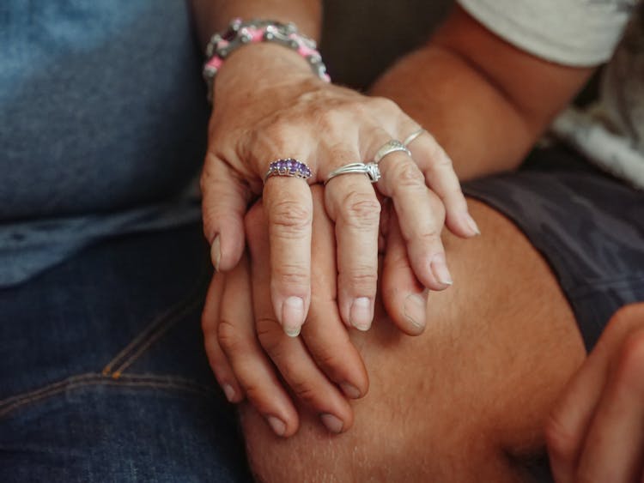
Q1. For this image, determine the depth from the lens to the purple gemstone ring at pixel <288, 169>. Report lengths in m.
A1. 0.442m from the camera.

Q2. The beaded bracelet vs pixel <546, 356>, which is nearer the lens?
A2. Pixel <546, 356>, by the look of it.

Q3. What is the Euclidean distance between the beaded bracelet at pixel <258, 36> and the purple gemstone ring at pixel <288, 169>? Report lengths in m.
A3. About 0.135m, straight-line.

